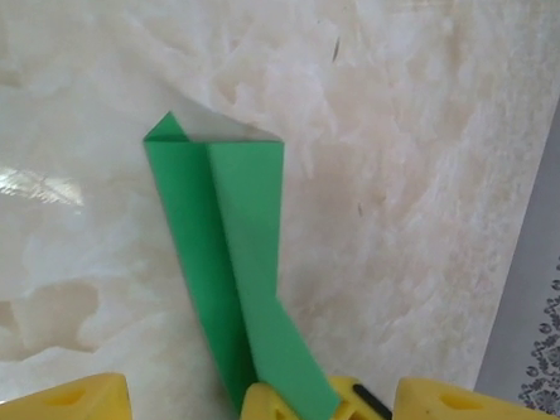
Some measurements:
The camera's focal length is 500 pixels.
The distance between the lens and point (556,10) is 53.8 cm.
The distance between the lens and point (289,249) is 25.7 cm.
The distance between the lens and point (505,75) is 45.5 cm.
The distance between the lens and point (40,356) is 16.2 cm.
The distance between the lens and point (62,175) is 15.4 cm.
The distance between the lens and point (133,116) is 17.0 cm.
